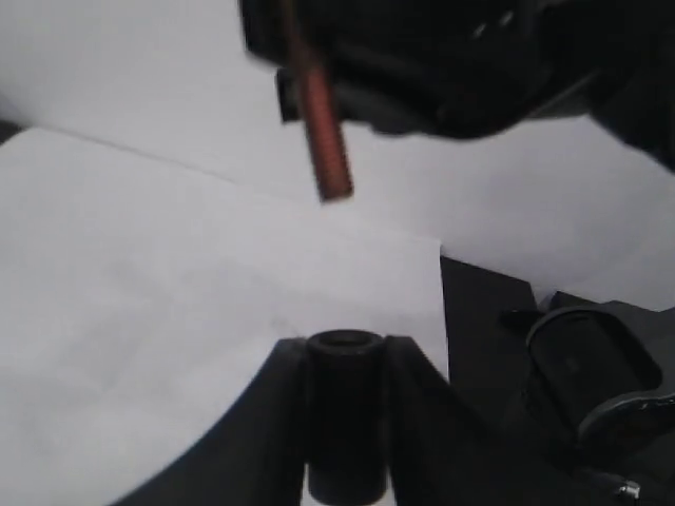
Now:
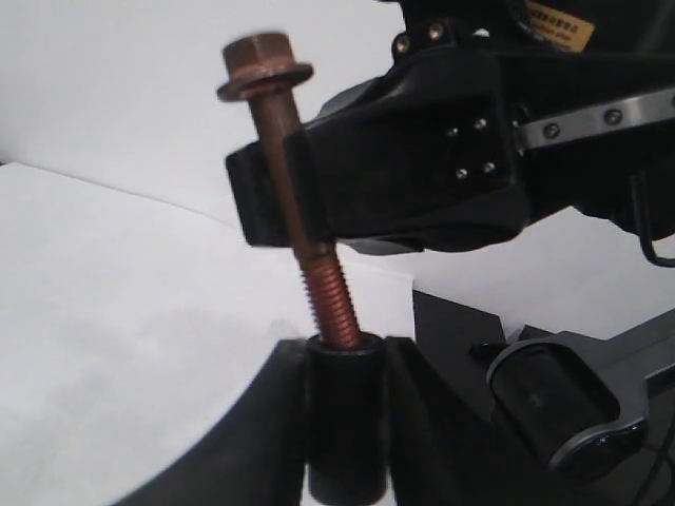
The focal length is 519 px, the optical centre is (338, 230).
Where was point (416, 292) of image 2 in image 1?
[444, 259]
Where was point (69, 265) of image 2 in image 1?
[92, 229]
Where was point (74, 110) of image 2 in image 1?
[92, 71]
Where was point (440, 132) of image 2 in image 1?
moved
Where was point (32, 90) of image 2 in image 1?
[48, 51]
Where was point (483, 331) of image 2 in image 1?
[515, 298]
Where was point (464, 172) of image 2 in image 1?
moved
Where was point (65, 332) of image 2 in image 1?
[90, 296]
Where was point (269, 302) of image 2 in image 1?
[293, 267]
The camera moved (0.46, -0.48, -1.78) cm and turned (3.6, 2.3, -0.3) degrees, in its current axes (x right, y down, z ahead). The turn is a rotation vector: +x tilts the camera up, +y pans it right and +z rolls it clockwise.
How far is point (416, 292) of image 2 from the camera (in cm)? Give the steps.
In image 1: (444, 259)
Lens distortion: small
With the camera's turn undone = (444, 259) rotated by (-3.6, -2.3, 0.3) degrees = (423, 292)
Shift in x = 423 - 416 = 7 px, too small to triangulate
Depth by eye ≈ 72.7 cm
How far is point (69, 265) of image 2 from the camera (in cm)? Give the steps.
In image 1: (92, 229)
Lens distortion: small
With the camera's turn undone = (92, 229) rotated by (-3.6, -2.3, 0.3) degrees = (65, 261)
Shift in x = 65 - 69 = -4 px, too small to triangulate
Depth by eye ≈ 57.8 cm
